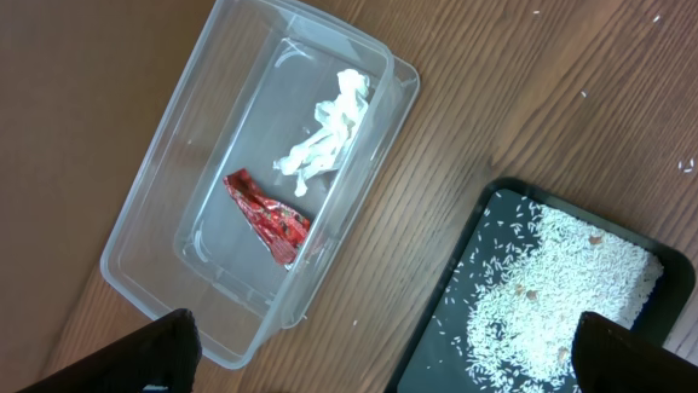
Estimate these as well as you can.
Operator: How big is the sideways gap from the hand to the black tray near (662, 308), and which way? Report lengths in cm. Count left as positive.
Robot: -24.8
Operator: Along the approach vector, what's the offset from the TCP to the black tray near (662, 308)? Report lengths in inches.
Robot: 7.9
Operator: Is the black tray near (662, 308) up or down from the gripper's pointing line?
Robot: down
